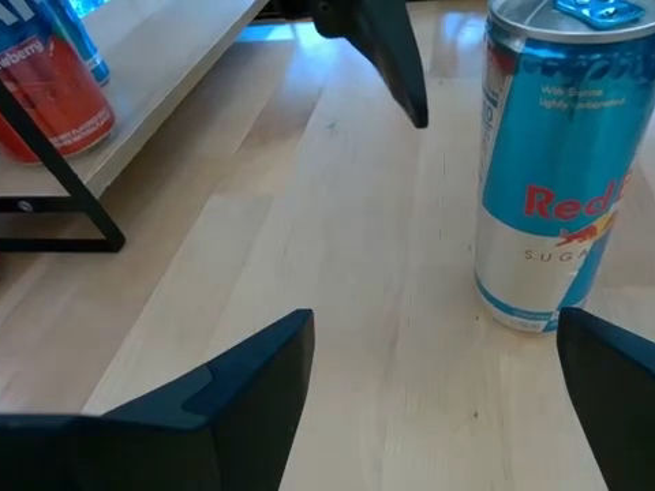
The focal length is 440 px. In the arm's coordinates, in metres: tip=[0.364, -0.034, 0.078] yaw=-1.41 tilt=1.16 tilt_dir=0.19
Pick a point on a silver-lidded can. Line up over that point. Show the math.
Silver-lidded can: at (579, 52)
Where the gripper would land: (433, 462)
Offset right in the picture ≈ 0.043 m
Offset up in the picture ≈ 0.051 m
Picture right, in the arm's axes = (cos(yaw), sin(yaw)) = (cos(-1.41), sin(-1.41)) = (0.160, -0.987)
Picture up, in the arm's axes = (-sin(yaw), cos(yaw)) = (0.987, 0.160)
Move = offset right × picture right + offset up × picture up = 0.043 × (0.160, -0.987) + 0.051 × (0.987, 0.160) = (0.057, -0.034) m
New position = tip + move = (0.364, -0.034) + (0.057, -0.034) = (0.421, -0.068) m
Distance to move = √(0.057² + (-0.034)²) = 0.066 m
Lined up before moving (within 0.02 m)? 0.066 ≥ 0.02, so no
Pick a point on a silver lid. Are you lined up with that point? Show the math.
Silver lid: at (545, 29)
Where the gripper would land: (433, 462)
Offset right in the picture ≈ 0.035 m
Offset up in the picture ≈ 0.056 m
Picture right, in the arm's axes = (cos(yaw), sin(yaw)) = (cos(-1.41), sin(-1.41)) = (0.160, -0.987)
Picture up, in the arm's axes = (-sin(yaw), cos(yaw)) = (0.987, 0.160)
Move = offset right × picture right + offset up × picture up = 0.035 × (0.160, -0.987) + 0.056 × (0.987, 0.160) = (0.061, -0.026) m
New position = tip + move = (0.364, -0.034) + (0.061, -0.026) = (0.425, -0.060) m
Distance to move = √(0.061² + (-0.026)²) = 0.066 m
Lined up (within 0.02 m)? 0.066 ≥ 0.02, so no
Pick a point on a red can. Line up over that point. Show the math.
Red can: at (18, 40)
Where the gripper would land: (433, 462)
Offset right in the picture ≈ -0.190 m
Offset up in the picture ≈ 0.163 m
Picture right, in the arm's axes = (cos(yaw), sin(yaw)) = (cos(-1.41), sin(-1.41)) = (0.160, -0.987)
Picture up, in the arm's axes = (-sin(yaw), cos(yaw)) = (0.987, 0.160)
Move = offset right × picture right + offset up × picture up = -0.190 × (0.160, -0.987) + 0.163 × (0.987, 0.160) = (0.130, 0.214) m
New position = tip + move = (0.364, -0.034) + (0.130, 0.214) = (0.494, 0.180) m
Distance to move = √(0.130² + 0.214²) = 0.250 m
Lined up before moving (within 0.02 m)? 0.250 ≥ 0.02, so no
